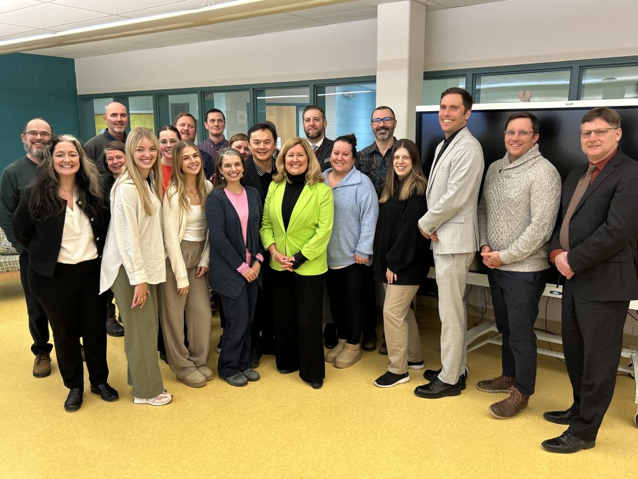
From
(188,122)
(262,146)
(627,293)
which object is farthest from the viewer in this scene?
(188,122)

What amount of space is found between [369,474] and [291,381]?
109 cm

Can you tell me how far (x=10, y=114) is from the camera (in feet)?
27.9

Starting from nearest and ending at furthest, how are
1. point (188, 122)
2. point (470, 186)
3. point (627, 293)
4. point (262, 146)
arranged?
point (627, 293)
point (470, 186)
point (262, 146)
point (188, 122)

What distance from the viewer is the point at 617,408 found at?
2.99m

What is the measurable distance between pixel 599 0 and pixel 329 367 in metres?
4.23

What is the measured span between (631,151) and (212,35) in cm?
602

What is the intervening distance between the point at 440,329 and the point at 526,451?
1.81 meters

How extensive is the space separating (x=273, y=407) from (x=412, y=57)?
4.16 m

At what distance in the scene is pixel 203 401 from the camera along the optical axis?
10.2 feet

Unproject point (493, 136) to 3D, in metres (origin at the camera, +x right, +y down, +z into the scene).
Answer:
(1.20, -0.71, 3.35)

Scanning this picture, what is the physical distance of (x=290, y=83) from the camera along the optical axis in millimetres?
7008

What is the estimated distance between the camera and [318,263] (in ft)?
10.5

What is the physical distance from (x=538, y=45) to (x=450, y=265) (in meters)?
3.29

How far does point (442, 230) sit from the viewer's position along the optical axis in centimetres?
296

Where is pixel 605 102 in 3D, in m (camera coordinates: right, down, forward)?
(1.70, -0.81, 2.88)

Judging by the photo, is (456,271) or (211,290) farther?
(211,290)

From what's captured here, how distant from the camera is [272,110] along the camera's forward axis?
24.4ft

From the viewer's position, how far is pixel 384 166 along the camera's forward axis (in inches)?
149

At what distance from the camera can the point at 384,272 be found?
10.8 feet

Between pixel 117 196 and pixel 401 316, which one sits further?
pixel 401 316

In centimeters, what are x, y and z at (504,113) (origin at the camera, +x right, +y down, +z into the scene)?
(125, -85, 327)

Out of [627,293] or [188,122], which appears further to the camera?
[188,122]
